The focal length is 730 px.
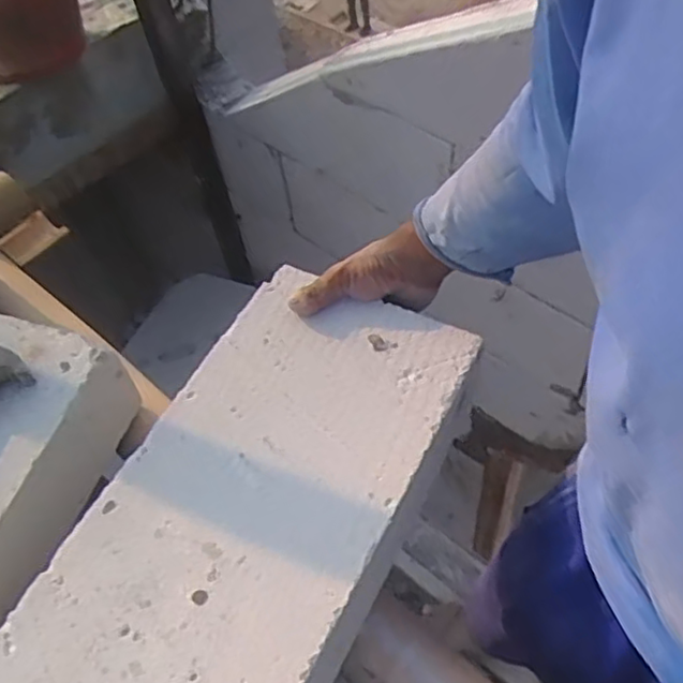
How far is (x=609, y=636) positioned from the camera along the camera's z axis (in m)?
0.524

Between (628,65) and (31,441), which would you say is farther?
(31,441)

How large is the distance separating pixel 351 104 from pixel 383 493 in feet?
2.120

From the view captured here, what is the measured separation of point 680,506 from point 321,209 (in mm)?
985

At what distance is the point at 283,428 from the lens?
0.554m

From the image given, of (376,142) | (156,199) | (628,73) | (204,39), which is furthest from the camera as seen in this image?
(156,199)

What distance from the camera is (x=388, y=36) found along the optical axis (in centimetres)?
92.4

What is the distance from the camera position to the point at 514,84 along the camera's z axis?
2.601ft

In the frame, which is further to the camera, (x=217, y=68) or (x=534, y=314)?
(x=217, y=68)

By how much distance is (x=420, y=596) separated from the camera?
122.3 cm

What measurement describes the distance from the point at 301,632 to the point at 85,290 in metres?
1.267

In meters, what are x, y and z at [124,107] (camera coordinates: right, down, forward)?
(-0.377, -0.407, 1.264)

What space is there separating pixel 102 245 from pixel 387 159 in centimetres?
75.3

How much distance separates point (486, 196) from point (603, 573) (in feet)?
0.898

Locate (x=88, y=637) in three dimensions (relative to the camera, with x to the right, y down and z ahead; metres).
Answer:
(-0.165, 0.193, 0.472)

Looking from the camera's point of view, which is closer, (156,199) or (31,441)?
(31,441)

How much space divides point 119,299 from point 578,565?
132.3 centimetres

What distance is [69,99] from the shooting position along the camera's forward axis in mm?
1182

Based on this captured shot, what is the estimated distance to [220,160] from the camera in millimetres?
1447

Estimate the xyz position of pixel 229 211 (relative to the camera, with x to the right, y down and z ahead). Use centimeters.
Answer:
(-24.7, -28.7, 160.9)

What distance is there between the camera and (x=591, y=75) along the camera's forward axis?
231 millimetres

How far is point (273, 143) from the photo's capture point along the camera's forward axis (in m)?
1.186

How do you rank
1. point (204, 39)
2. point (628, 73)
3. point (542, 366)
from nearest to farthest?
point (628, 73) → point (542, 366) → point (204, 39)
